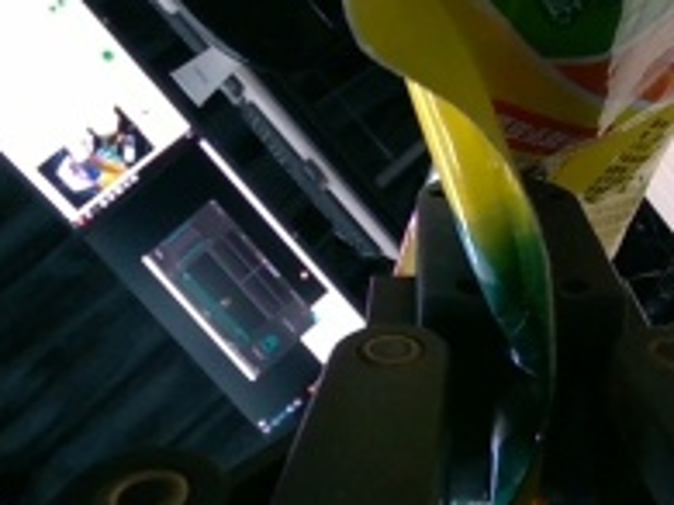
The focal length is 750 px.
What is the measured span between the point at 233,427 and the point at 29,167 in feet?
3.238

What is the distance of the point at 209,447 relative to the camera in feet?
7.894

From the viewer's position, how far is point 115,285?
7.766 ft

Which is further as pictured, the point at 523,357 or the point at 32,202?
the point at 32,202

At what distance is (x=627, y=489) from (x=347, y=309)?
1873mm

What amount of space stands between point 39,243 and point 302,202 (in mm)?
879

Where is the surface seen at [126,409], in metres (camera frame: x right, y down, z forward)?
(-0.626, 0.474, 2.387)

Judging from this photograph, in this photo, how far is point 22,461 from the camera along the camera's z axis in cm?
237.3

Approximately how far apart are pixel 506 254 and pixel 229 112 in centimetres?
191.0

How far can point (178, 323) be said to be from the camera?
1.952 metres

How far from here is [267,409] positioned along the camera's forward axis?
6.382 feet

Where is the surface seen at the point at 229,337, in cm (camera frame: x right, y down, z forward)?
(-26.1, 21.1, 194.4)

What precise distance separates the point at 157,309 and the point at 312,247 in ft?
1.355

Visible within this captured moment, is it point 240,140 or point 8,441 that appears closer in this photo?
point 240,140

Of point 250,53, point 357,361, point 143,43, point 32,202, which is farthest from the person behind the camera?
point 32,202

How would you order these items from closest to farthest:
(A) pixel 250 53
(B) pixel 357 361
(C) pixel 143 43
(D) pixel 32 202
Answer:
1. (B) pixel 357 361
2. (A) pixel 250 53
3. (C) pixel 143 43
4. (D) pixel 32 202

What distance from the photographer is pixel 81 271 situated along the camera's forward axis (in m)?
2.366

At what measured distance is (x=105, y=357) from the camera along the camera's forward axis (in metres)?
2.378

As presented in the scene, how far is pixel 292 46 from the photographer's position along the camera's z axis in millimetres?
1334

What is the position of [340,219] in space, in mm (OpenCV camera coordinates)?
(14, -79, 1805)

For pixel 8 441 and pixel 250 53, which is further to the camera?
pixel 8 441

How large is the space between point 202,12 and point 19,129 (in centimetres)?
77.6

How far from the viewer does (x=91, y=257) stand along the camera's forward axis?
236.3cm
